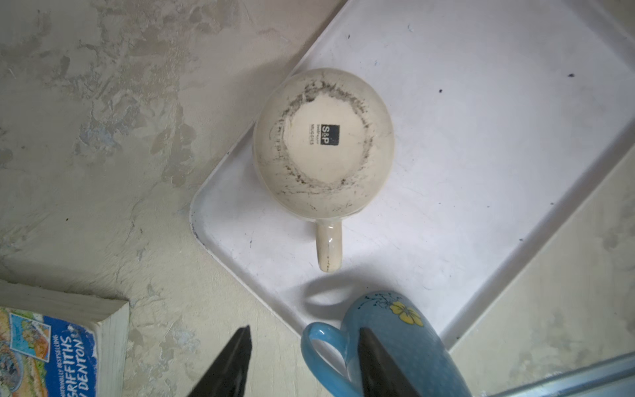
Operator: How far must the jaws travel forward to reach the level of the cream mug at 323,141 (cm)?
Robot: 6.2 cm
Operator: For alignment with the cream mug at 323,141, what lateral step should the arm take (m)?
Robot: 0.012 m to the right
